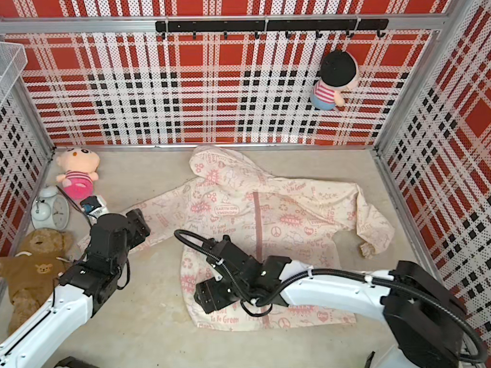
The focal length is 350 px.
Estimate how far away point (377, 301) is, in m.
0.470
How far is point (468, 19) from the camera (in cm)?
87.3
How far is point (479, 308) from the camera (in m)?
0.849
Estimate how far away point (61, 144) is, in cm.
127.1
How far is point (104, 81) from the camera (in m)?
1.075
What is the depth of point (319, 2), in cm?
89.5
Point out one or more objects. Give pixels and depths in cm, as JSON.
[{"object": "black-haired hanging doll", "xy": [340, 67], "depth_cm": 93.9}, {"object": "black hook rail", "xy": [351, 26], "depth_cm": 89.9}]
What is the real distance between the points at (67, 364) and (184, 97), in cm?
80.4
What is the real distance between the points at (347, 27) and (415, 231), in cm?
64.1
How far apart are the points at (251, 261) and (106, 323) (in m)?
0.423
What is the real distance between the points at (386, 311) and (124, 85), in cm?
92.9
